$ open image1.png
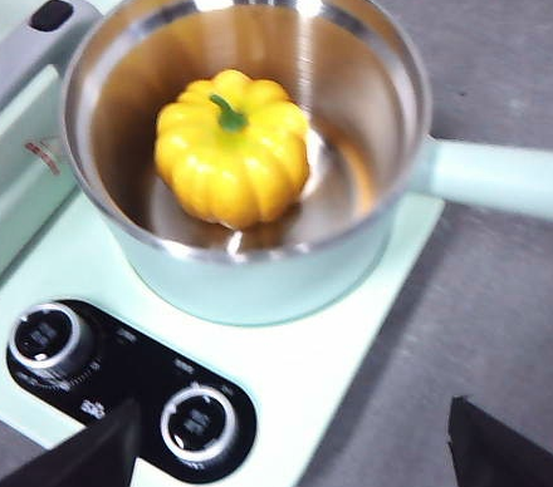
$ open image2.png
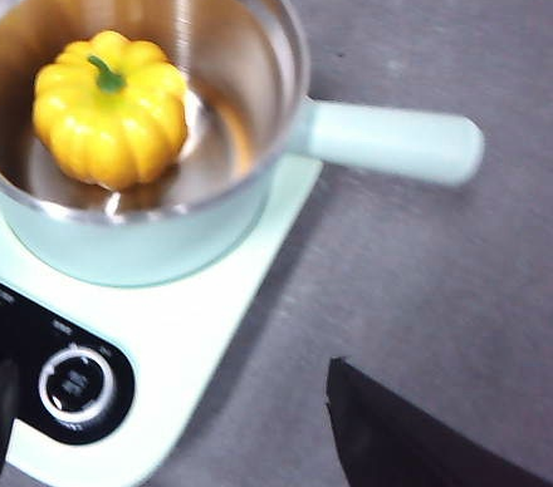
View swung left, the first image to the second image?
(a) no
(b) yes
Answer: (a)
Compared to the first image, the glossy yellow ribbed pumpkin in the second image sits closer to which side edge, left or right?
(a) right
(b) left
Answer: (b)
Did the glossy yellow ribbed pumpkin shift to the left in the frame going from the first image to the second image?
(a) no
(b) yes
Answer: (b)
